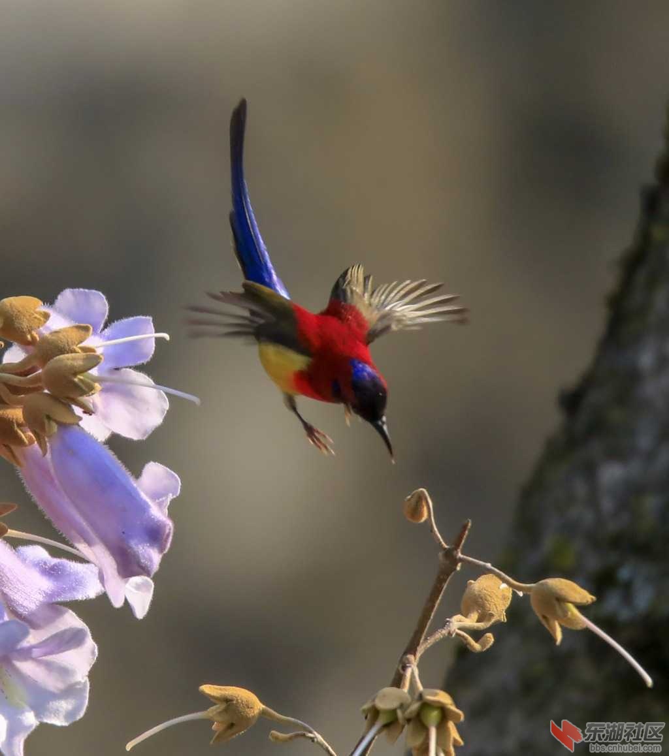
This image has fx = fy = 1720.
Input: How long is the fuzzy flower bud @ (221, 713) in reality? In cm, please. Just the number.
Output: 4.3
Input: Quick check: width of the fuzzy flower bud @ (221, 713)? In cm, please. Just the number.
Output: 1.7
Input: How much jaw opening does the purple flower @ (104, 510) require? In cm, please. Just the number.
Output: 3.7
Input: What distance separates the hovering bird @ (306, 333) from the purple flower @ (104, 510)? In cm, please. Just the number.
Output: 12.0
Input: What's the distance from my viewpoint to the hovering bird @ (306, 333)? In cm, please. Just the number.
Output: 61.0
